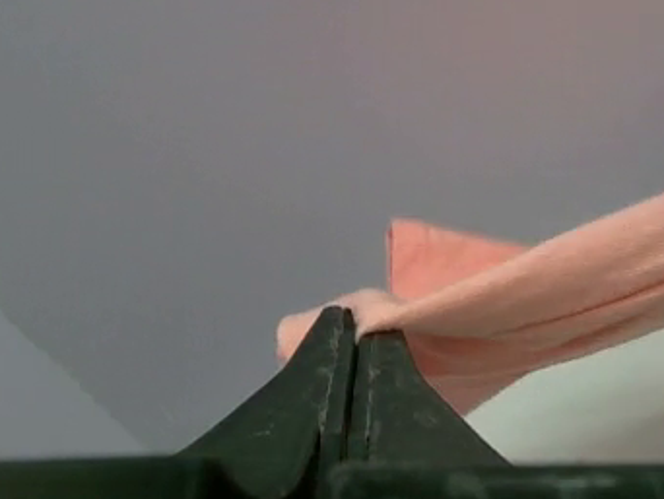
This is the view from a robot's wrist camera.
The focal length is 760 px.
The scene depth at point [408, 32] is 57 cm.
The camera sees point [175, 488] at a depth of 4 cm.
The camera is separated from point [332, 35] by 56 cm.
The 3D distance between point [51, 99] and point [175, 488] comes to 56 cm.
From point [408, 32] to point [115, 336] it is 37 cm.
The distance from the camera to point [115, 336] is 69 cm.
From where the picture was taken, point [51, 99] is about 55 cm away.
